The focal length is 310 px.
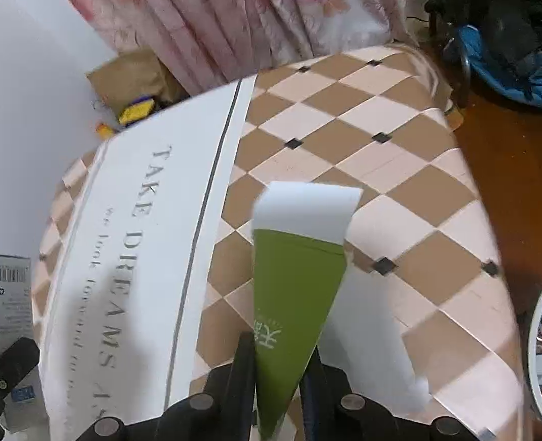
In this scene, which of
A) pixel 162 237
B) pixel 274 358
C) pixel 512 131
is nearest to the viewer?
pixel 274 358

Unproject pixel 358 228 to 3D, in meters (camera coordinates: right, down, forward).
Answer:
(0.068, 0.005, 0.238)

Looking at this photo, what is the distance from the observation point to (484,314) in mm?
174

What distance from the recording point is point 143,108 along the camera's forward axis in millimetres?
931

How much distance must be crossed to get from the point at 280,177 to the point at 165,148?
17.2 centimetres

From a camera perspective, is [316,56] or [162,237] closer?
[162,237]

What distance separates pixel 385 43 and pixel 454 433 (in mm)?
1178

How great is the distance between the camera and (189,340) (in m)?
0.25

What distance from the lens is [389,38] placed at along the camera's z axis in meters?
0.92

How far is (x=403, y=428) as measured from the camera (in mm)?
63

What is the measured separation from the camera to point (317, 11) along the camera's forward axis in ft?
2.79

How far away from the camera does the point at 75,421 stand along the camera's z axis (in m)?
0.25

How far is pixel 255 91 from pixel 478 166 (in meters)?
0.61

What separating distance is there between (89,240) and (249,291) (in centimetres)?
24.9

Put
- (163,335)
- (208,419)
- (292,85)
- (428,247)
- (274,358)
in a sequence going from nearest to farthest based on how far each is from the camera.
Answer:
1. (208,419)
2. (274,358)
3. (428,247)
4. (163,335)
5. (292,85)

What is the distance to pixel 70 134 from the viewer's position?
84.8cm

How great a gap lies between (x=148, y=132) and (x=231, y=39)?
580 mm

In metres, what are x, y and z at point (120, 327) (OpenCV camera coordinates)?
(-0.155, 0.104, 0.280)

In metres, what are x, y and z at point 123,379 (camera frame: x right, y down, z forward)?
(-0.146, 0.149, 0.252)

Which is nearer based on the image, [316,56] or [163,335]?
[163,335]

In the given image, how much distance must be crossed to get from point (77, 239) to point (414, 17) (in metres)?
1.15

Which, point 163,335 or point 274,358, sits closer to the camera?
point 274,358

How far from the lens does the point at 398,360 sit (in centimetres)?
18.4
